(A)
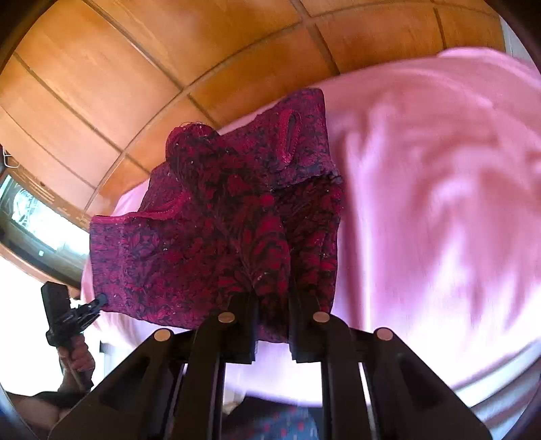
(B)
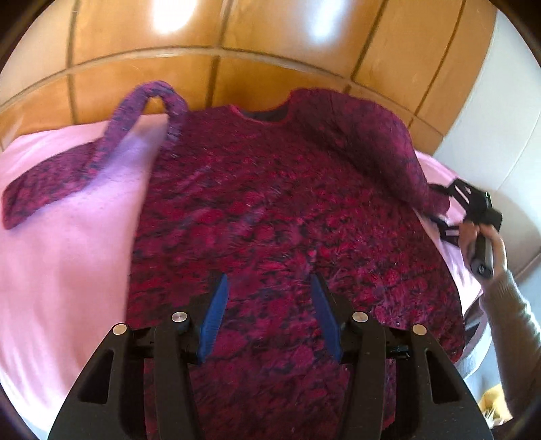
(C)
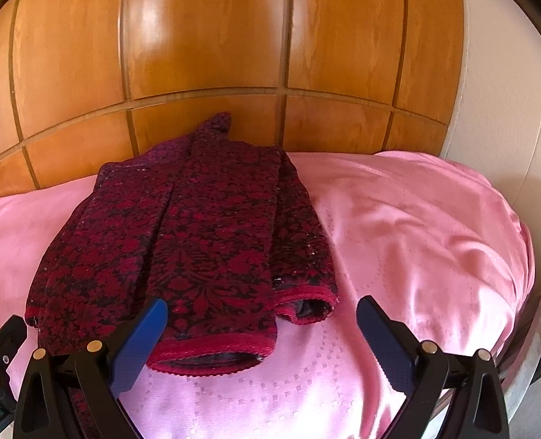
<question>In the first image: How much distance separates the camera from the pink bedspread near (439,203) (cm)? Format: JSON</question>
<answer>{"estimate_cm": 13.7}</answer>
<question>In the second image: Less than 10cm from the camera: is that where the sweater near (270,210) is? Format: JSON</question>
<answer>{"estimate": false}</answer>
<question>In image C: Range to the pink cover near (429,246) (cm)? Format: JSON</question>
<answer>{"estimate_cm": 29.5}</answer>
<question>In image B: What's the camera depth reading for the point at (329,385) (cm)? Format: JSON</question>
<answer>{"estimate_cm": 11.2}</answer>
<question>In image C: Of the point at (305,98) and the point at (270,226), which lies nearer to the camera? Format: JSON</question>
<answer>{"estimate": "point at (270,226)"}</answer>
